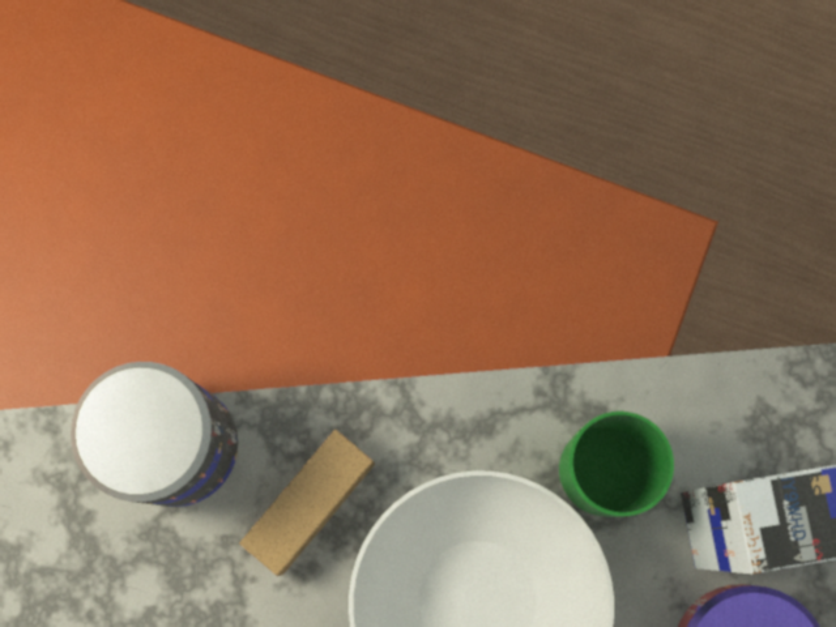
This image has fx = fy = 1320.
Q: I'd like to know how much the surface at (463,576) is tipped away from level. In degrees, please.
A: 0°
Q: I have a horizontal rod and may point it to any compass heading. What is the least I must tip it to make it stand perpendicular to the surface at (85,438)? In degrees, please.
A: 90°
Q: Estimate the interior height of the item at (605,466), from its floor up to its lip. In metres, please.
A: 0.068 m
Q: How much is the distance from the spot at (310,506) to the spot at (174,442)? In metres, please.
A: 0.105 m
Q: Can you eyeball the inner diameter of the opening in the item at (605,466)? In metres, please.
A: 0.054 m
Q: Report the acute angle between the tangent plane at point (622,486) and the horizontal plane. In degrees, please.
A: 0°
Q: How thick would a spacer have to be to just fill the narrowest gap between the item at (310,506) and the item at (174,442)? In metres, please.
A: 0.033 m
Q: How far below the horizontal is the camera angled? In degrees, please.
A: 80°
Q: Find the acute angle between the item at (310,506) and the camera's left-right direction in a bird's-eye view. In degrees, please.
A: 50°
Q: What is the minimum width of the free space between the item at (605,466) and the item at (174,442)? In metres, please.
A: 0.192 m
